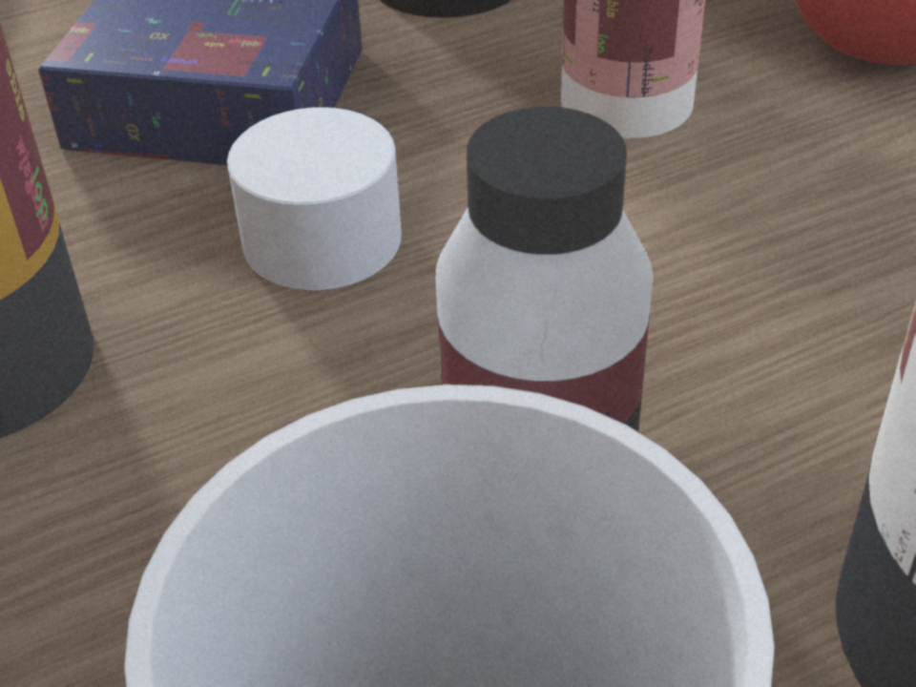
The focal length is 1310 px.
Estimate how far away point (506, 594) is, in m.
0.220
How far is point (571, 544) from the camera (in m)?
0.205
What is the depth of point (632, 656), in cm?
21.1
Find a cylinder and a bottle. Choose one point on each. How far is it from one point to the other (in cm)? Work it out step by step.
Cylinder: at (316, 197), depth ~ 34.5 cm
Bottle: at (547, 266), depth ~ 24.4 cm
Gap across the image ~ 5.9 cm
Depth gap = 34.5 - 24.4 = 10.1 cm
Total distance = sqrt(gap across the image**2 + depth gap**2) = sqrt(5.9**2 + 10.1**2) = 11.7 cm
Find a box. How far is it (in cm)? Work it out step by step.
Location: (194, 72)
Edge pixels: (42, 82), (345, 82)
Size in pixels = 345 - 42 = 303 px
True size ~ 9.6 cm
Distance from the camera = focal length * true size / size in pixels = 1310 * 9.6 / 303 = 41.5 cm
